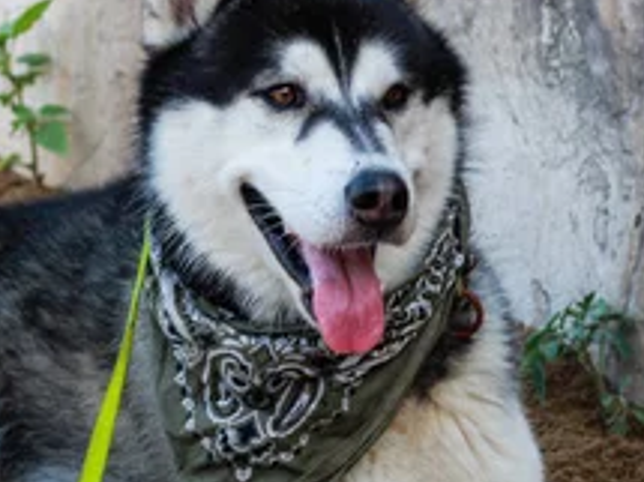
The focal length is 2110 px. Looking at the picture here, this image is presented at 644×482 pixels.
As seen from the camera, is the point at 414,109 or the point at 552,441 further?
the point at 552,441

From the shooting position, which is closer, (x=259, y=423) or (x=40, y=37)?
(x=259, y=423)

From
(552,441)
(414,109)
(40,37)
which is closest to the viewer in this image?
(414,109)

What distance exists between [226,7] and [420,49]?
0.38 metres

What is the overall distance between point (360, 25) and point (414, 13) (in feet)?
0.89

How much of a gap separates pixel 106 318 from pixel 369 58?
865mm

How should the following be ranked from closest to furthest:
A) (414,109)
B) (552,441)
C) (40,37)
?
(414,109) → (552,441) → (40,37)

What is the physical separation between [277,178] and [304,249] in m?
0.16

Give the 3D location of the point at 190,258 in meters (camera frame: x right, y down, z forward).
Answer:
(-0.25, 0.03, 4.03)

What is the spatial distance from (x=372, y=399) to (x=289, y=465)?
0.19 m

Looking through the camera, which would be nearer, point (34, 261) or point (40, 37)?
point (34, 261)

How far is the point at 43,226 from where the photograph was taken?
4532 millimetres

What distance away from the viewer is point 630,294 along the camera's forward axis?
4.69 metres

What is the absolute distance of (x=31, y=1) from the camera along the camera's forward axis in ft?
20.0

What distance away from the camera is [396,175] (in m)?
3.55

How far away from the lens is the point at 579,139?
187 inches

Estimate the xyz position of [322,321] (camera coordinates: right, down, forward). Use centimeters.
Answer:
(0, 14, 373)

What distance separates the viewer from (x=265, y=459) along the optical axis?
387 centimetres

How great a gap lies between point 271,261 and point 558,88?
3.71 ft

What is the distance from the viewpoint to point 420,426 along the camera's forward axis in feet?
12.9

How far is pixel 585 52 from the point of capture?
470cm

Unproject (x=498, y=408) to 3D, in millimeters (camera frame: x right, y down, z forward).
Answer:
(330, 314, 3985)

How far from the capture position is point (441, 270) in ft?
12.9
